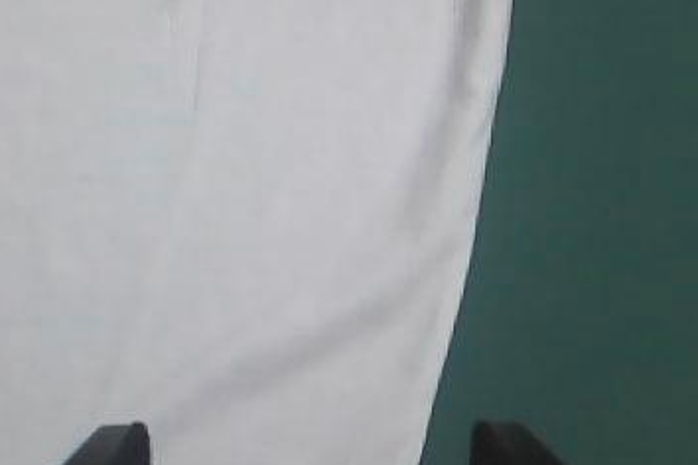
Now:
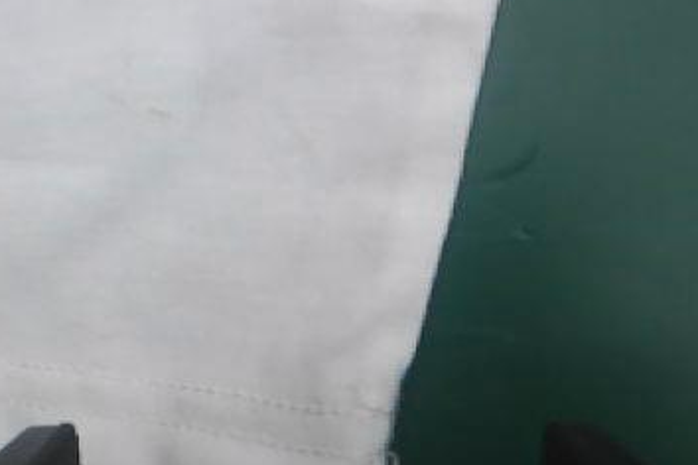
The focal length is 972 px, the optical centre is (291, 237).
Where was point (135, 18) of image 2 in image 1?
out of view
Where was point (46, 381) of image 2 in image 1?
out of view
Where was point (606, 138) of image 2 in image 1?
out of view
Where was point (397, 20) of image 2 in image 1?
out of view
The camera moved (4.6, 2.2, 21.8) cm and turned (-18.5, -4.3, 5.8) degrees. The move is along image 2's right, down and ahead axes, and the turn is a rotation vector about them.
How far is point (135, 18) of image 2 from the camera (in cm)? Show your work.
Match in image 1: out of view, so can't triangulate
Depth ≈ 16.2 cm
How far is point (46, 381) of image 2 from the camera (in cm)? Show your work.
Match in image 1: out of view, so can't triangulate
Depth ≈ 16.5 cm
